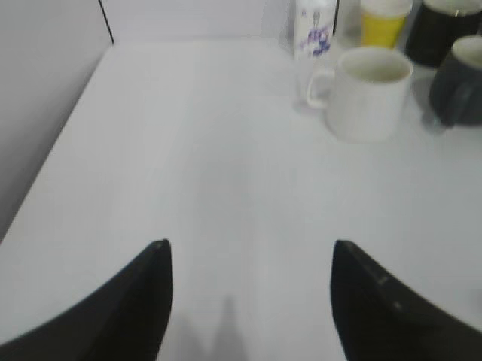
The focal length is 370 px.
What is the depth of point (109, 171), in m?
0.44
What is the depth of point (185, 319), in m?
0.31
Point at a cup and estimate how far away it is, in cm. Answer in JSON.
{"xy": [364, 105], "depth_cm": 41.4}
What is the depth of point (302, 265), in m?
0.34
